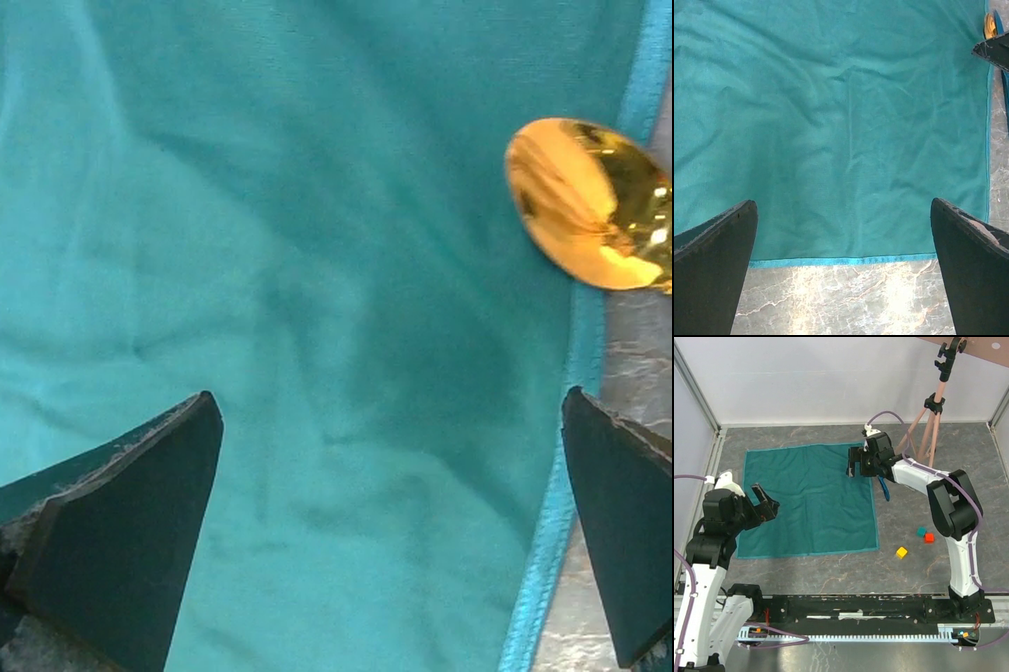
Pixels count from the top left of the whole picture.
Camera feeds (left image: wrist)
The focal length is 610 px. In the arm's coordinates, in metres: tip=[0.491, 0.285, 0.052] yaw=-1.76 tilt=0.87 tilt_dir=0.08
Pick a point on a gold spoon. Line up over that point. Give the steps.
Gold spoon: at (597, 204)
Going straight down, the gripper lands at: (429, 385)
Offset right in the image ≈ 0.047 m
Offset up in the image ≈ 0.050 m
Image right, in the arm's axes = (cos(yaw), sin(yaw)) = (cos(-1.76), sin(-1.76)) = (-0.188, -0.982)
Image up, in the arm's axes = (-sin(yaw), cos(yaw)) = (0.982, -0.188)
Move = offset right × image right + offset up × image up = 0.047 × (-0.188, -0.982) + 0.050 × (0.982, -0.188) = (0.040, -0.056) m
Target = tip + move = (0.491, 0.285) + (0.040, -0.056) = (0.531, 0.229) m
Length of the move = √(0.040² + (-0.056)²) = 0.069 m
Lined up already (within 0.02 m)? 0.069 ≥ 0.02, so no
